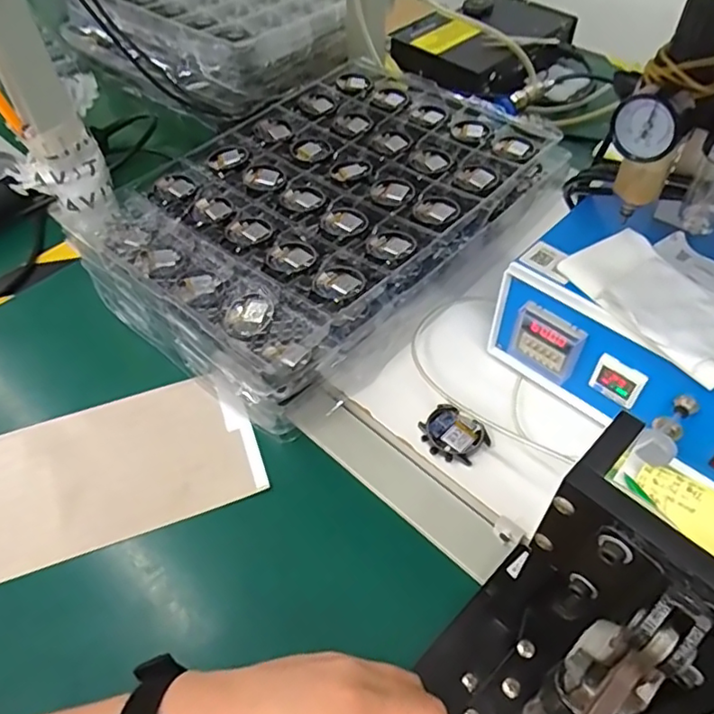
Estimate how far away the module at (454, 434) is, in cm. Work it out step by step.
Edges: (426, 419), (471, 465)
Physical size ≈ 5.1 cm
Size in pixels = √((471 − 426)² + (465 − 419)²) = 64 px
Focal length ≈ 580 px
Distance = focal length × physical size ÷ size in pixels = 580 × 5.1 ÷ 64 = 46.2 cm
